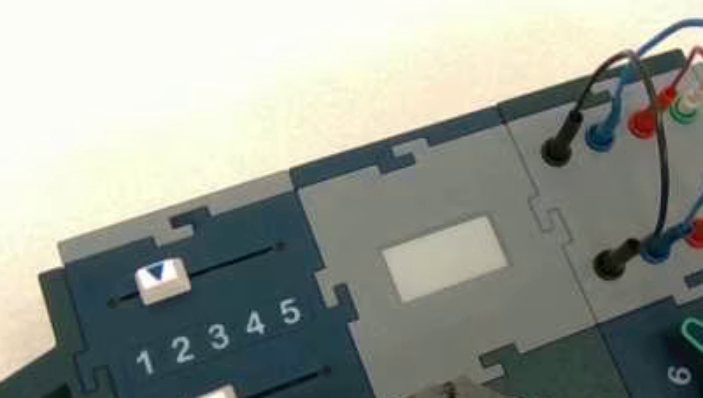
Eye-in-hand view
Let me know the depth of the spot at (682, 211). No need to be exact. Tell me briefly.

Maybe 334 mm.

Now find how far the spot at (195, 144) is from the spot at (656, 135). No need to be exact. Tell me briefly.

About 230 mm apart.

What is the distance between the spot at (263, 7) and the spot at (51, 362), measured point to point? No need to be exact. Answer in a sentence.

I'd say 238 mm.

